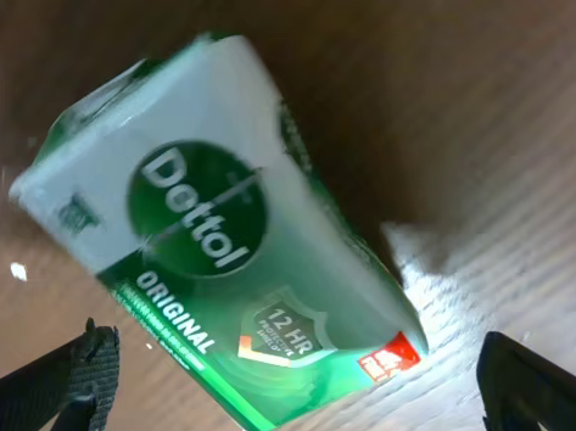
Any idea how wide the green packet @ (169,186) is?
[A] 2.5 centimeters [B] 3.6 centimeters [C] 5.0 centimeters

[C] 5.0 centimeters

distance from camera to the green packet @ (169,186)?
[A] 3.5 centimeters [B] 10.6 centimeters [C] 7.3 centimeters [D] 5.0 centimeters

[C] 7.3 centimeters

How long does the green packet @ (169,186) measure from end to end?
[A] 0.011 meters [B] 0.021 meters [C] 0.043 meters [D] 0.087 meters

[D] 0.087 meters

